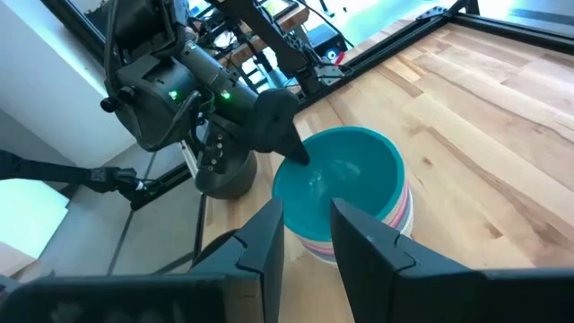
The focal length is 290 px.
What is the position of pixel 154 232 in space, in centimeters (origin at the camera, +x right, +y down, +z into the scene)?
(-110.9, 59.9, 243.1)

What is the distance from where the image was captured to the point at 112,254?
254.0cm

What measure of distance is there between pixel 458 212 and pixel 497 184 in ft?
0.206

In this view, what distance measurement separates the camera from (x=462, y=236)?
1.174ft

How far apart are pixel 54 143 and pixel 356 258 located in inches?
181.30

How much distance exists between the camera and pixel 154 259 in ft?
7.134

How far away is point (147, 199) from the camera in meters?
0.894

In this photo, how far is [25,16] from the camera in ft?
9.940

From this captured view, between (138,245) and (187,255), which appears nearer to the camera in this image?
(187,255)

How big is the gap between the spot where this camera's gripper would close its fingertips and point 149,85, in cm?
21.7

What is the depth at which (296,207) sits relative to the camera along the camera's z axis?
1.220 feet

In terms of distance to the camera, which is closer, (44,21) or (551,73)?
(551,73)

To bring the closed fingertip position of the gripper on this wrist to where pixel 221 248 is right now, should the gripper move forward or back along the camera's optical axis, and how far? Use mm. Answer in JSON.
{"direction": "back", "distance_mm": 42}

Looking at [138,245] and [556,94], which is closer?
[556,94]

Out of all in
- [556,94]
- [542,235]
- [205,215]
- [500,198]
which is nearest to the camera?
[542,235]

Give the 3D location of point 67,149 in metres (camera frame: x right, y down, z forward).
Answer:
(-2.825, -0.150, 3.720)

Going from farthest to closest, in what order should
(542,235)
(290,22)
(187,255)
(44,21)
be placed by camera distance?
(44,21) > (187,255) > (290,22) > (542,235)

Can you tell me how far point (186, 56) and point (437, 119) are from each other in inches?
16.93

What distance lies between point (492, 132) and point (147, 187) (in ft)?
2.870

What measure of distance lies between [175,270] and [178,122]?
198.2 centimetres

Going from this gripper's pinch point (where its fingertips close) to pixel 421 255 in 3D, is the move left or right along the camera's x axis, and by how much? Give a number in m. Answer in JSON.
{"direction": "right", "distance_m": 0.020}

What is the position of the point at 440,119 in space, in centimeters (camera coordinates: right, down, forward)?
(27.0, -7.3, 51.2)

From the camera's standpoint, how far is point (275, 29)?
1.955 ft

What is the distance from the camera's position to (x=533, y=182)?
360 millimetres

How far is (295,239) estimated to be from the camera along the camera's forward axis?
488 mm

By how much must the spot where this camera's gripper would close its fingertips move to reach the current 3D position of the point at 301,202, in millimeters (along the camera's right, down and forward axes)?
(8, 35, 274)

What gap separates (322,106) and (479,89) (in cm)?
34.5
